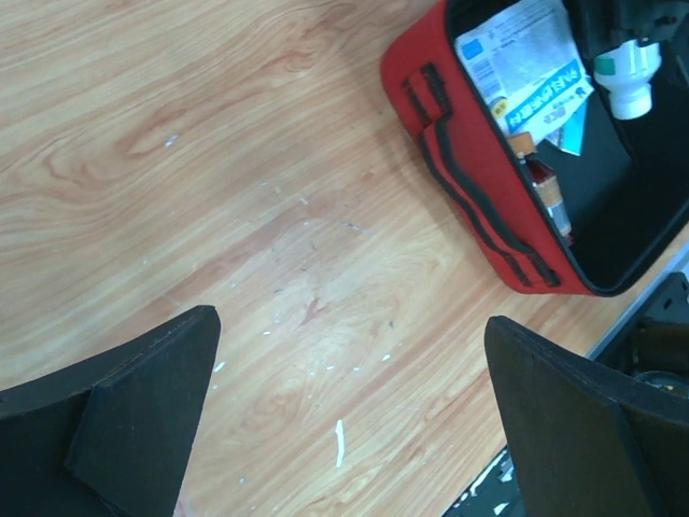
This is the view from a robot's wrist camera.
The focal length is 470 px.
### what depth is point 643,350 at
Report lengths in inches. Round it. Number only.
17

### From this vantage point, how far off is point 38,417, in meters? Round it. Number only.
0.07

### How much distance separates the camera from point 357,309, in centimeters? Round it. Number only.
35

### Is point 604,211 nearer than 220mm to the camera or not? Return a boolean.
false

